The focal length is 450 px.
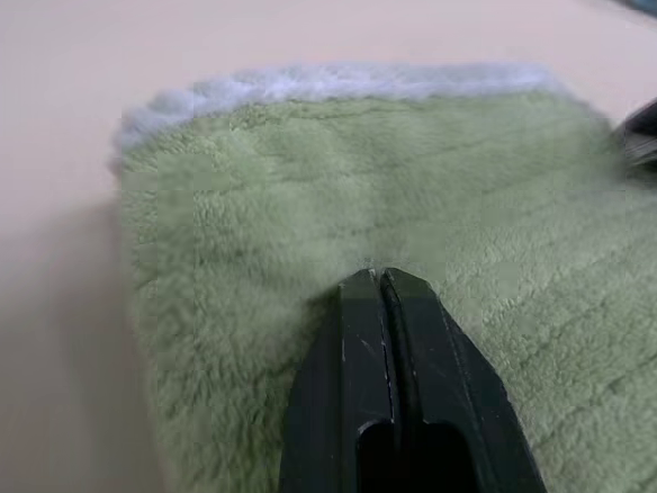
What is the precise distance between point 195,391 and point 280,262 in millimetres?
31

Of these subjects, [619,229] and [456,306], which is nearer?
[456,306]

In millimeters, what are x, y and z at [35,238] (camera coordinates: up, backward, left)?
(2, -120, 78)

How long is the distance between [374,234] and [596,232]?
0.063 metres

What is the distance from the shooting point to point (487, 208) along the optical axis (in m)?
0.119

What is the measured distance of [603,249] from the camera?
113mm

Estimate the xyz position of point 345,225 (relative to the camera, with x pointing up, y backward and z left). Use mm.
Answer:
(5, -106, -4)

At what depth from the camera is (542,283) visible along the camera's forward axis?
0.102 meters

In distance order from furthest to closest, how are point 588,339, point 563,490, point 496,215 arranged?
point 496,215, point 588,339, point 563,490

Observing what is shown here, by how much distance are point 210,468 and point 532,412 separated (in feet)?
0.179

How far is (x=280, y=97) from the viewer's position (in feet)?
0.405

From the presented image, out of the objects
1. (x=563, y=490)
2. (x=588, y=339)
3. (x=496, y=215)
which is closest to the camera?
(x=563, y=490)

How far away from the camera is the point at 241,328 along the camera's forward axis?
0.266 ft

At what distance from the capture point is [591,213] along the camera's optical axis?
12.5 centimetres

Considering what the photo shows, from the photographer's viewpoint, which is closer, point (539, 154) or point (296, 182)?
point (296, 182)

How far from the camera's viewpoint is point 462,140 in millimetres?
133

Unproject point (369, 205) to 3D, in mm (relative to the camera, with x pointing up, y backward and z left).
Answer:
(10, -111, -10)

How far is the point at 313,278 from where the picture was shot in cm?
9.3

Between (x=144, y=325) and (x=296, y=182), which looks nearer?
(x=144, y=325)

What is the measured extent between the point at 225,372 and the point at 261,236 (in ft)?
0.101

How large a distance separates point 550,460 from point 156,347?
2.70 inches

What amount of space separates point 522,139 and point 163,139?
0.353 ft

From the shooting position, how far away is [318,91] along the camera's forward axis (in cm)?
13.0
